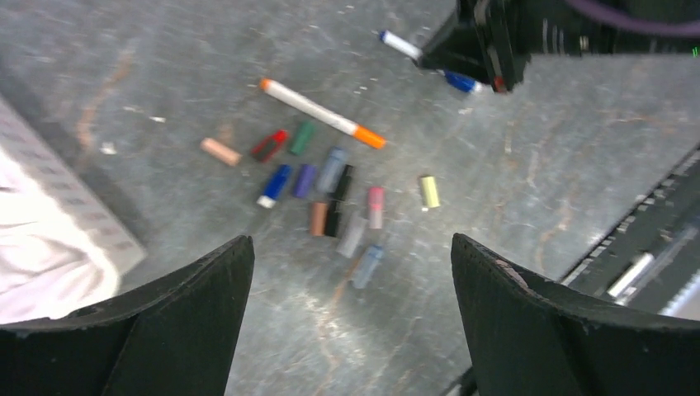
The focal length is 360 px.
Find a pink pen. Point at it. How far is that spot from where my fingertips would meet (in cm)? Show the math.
Where the fingertips would meet: at (350, 243), depth ≈ 14.9 cm
Pink pen: at (375, 198), depth ≈ 33.8 cm
Forward = object depth - fingertip depth = 33.8 - 14.9 = 18.9 cm
Right of the fingertips ≈ 2.0 cm
Down from the fingertips ≈ -1.9 cm
Total distance = √(forward² + right² + down²) = √(18.9² + 2.0² + (-1.9)²) = 19.1 cm
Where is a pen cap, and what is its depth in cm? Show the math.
Pixel: (356, 227)
Opposite edges: (342, 255), (361, 217)
Size in pixels = √((361 - 342)² + (255 - 217)²) = 42 px
True size ≈ 4.1 cm
Distance from the camera = focal length × true size / size in pixels = 360 × 4.1 / 42 = 35.1 cm
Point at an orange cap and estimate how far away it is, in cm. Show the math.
Pixel: (363, 134)
Opposite edges: (356, 130), (383, 146)
Size in pixels = √((383 - 356)² + (146 - 130)²) = 31 px
True size ≈ 2.9 cm
Distance from the camera = focal length × true size / size in pixels = 360 × 2.9 / 31 = 33.7 cm
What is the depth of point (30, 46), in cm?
28.7
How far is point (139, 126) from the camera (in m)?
0.303
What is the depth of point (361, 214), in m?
0.343
